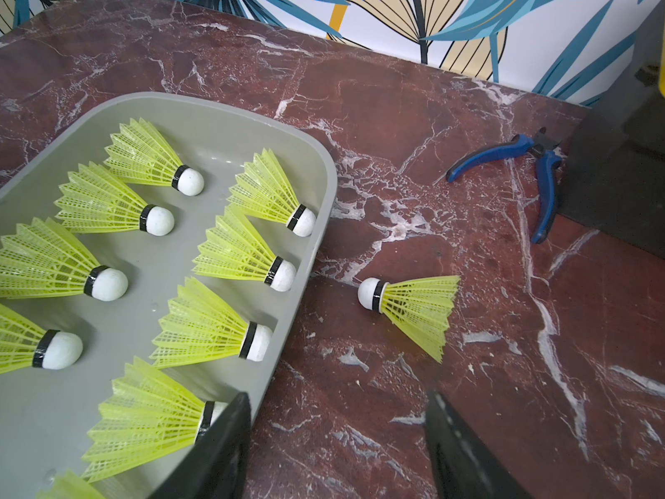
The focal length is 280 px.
Guess how far the loose shuttlecock is from the lens. Answer in a sentence.
In camera coordinates, the loose shuttlecock has a depth of 210mm.
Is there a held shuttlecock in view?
No
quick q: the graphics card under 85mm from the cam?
I can't find the graphics card in this picture.
What distance is the point at (513, 340) from the camera at? Answer in a sentence.
From where the picture was taken, the point at (513, 340) is about 242mm away.
If you measured straight from the point at (459, 273) to the point at (51, 197) with a ruler, what would you get? Answer in a sentence.
The distance from the point at (459, 273) to the point at (51, 197) is 385mm.
